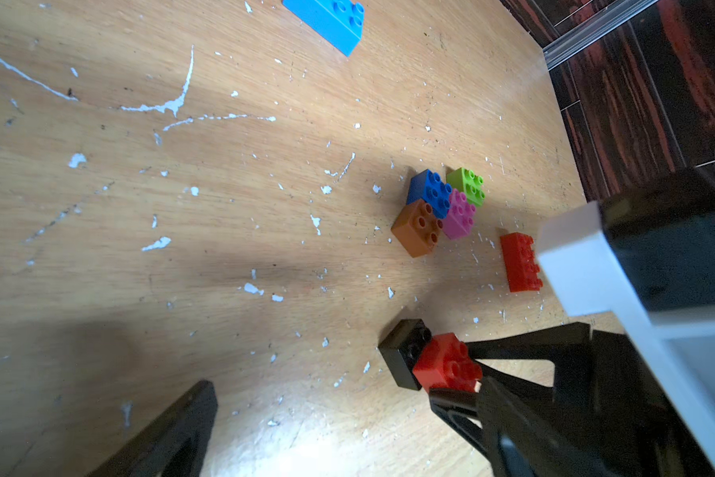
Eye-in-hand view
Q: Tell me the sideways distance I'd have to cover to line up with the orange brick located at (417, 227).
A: Right 2.4in
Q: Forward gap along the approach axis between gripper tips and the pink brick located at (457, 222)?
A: 6.5in
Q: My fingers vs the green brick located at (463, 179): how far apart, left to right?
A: Right 4.9in
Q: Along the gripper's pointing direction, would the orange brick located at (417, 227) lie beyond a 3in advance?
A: Yes
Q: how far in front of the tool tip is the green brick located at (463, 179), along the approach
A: 8.1in
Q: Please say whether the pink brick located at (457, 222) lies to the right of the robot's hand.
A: Yes
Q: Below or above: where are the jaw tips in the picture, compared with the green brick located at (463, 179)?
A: Below
